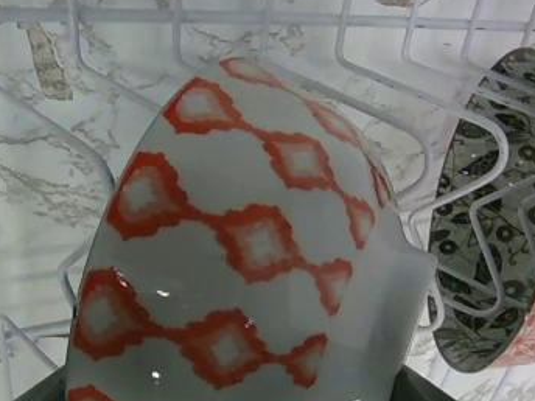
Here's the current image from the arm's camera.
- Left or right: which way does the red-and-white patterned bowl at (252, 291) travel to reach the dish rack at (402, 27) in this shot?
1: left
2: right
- 2
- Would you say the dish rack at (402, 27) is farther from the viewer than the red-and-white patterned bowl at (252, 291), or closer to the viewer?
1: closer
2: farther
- 2
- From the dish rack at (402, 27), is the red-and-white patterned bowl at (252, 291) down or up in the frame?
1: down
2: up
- 1
